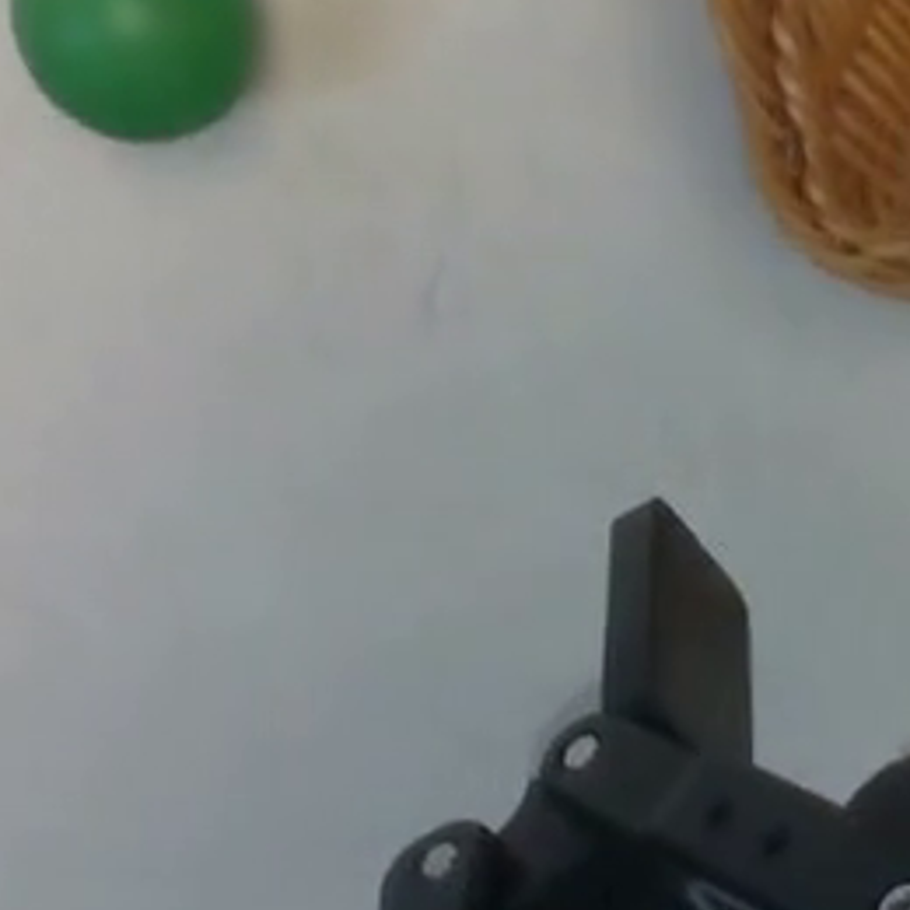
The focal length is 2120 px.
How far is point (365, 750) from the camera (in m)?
0.532
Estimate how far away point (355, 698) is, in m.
0.521
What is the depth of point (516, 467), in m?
0.477
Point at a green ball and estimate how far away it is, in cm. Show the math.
Location: (138, 15)
Opposite edges: (12, 15), (260, 15)
Span in pixels = 260 - 12 = 248 px
Actual span ≈ 4.3 cm
Distance from the camera = focal length × actual span / span in pixels = 2120 × 4.3 / 248 = 36.8 cm
